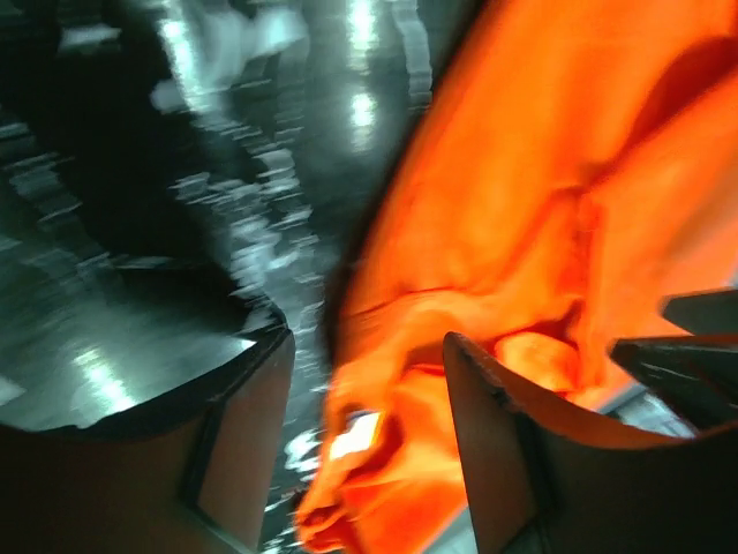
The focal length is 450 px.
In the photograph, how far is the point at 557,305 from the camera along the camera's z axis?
0.747 ft

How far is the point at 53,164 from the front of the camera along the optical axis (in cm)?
8.5

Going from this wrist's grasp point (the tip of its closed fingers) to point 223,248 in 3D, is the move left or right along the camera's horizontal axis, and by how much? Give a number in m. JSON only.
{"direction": "left", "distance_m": 0.036}

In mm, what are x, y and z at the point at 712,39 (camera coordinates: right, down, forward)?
(113, -80, 148)

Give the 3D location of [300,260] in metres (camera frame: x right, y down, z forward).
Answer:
(-0.021, -0.006, 0.133)

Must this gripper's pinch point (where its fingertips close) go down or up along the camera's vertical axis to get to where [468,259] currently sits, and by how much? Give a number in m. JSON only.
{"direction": "up", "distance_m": 0.028}

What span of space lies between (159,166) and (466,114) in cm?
8.2

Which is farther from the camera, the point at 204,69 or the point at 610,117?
the point at 610,117

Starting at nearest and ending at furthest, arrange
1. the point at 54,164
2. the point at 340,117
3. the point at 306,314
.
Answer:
the point at 54,164 → the point at 340,117 → the point at 306,314

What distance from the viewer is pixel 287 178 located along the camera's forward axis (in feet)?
0.372

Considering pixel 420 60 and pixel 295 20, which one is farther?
pixel 420 60

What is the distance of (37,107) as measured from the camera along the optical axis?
3.09 inches

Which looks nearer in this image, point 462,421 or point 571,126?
point 462,421

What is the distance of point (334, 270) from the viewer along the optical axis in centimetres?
14.3

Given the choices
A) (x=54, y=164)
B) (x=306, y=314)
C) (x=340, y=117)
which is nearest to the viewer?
(x=54, y=164)

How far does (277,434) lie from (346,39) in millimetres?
106

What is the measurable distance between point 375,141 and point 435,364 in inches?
4.55

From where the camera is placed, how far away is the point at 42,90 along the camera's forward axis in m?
0.077

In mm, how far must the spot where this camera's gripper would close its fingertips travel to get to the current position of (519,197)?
75

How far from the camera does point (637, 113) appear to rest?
0.154 m

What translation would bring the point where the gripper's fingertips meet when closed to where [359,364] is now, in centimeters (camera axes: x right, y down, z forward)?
(-0.3, 1.3, 2.6)

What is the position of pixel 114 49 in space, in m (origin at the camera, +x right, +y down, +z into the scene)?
(-0.046, -0.041, 0.079)

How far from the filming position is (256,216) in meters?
0.115

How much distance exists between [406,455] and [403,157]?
0.151 m

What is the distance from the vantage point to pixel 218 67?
0.293 ft

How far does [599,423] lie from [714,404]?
0.547ft

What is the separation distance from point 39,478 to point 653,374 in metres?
0.240
